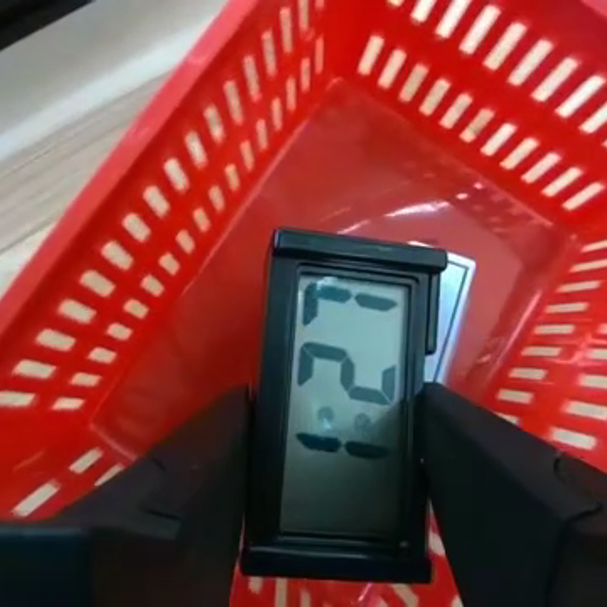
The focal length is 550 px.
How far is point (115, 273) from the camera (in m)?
0.117
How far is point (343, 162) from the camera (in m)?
0.158
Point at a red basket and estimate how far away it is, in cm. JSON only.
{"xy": [81, 338], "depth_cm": 12.0}
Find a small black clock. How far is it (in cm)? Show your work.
Position in the image: (346, 405)
Endpoints: (256, 401), (413, 411)
Apparent size = sqrt((413 - 256)^2 + (411 - 401)^2) = 157 px
True size: about 3.0 cm
Depth = focal length * true size / apparent size = 550 * 3.0 / 157 = 10.5 cm
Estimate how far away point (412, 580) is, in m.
0.098
